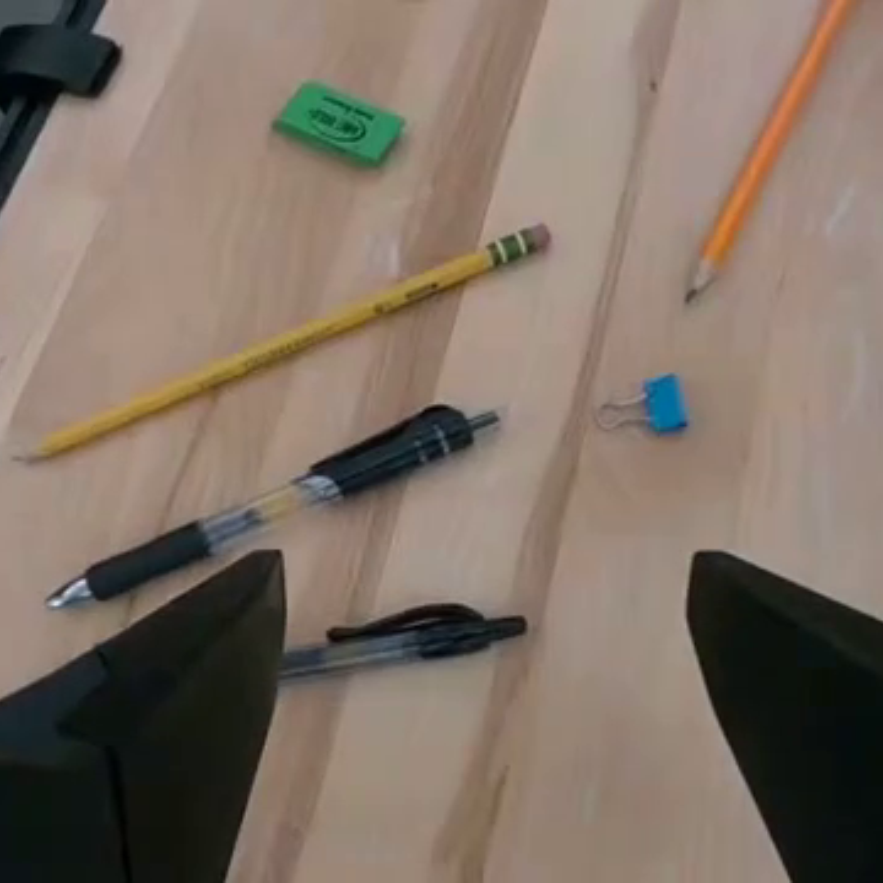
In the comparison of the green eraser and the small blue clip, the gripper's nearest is the small blue clip.
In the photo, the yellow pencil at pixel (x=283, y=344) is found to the left of the gripper.
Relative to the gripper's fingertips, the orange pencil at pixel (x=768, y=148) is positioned 10.4 cm right, 5.6 cm up and 17.2 cm forward.
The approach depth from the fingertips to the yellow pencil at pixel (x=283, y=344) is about 15.4 cm.
